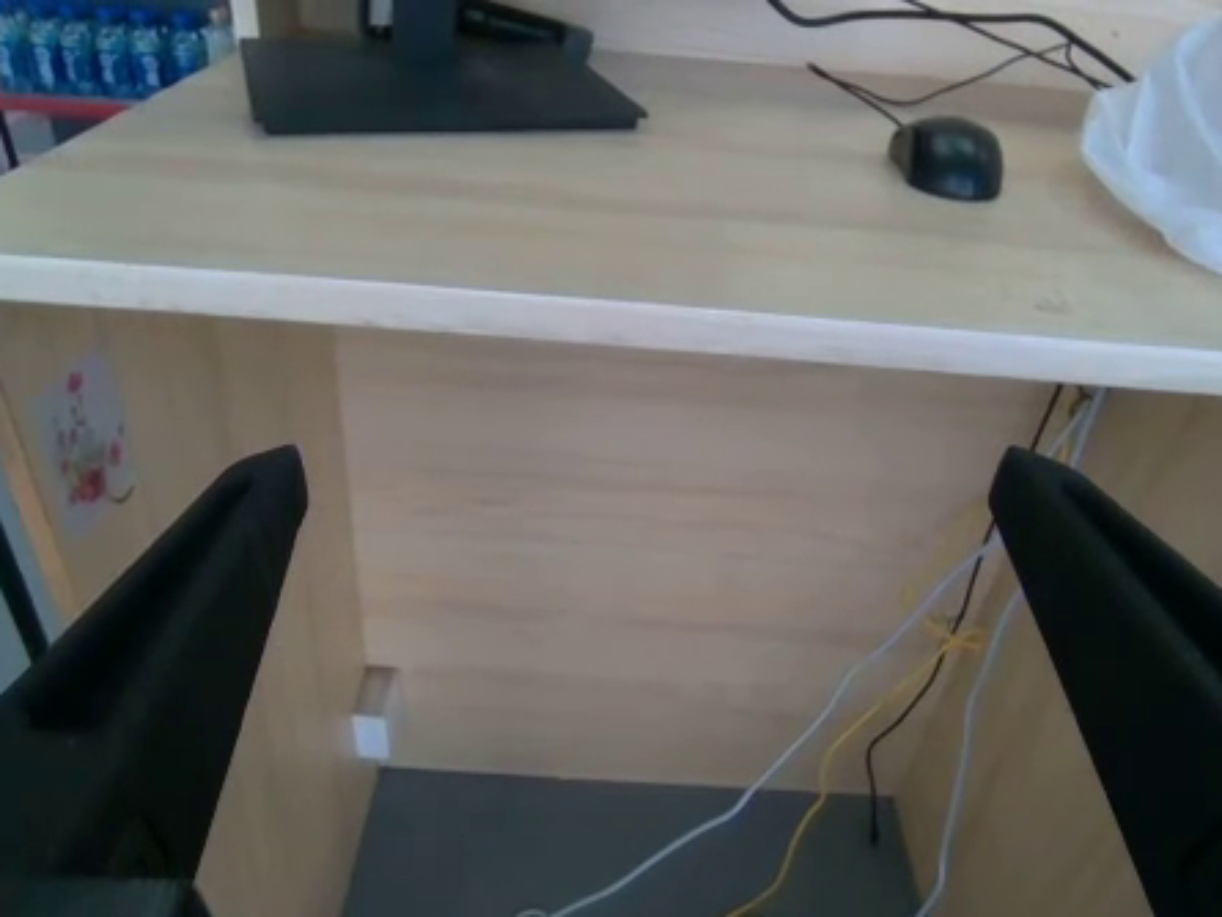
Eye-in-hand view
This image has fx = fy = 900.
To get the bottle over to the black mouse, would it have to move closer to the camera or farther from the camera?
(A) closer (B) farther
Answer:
(A)
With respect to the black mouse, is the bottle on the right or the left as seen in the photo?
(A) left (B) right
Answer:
(A)
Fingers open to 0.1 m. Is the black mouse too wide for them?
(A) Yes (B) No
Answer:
(B)
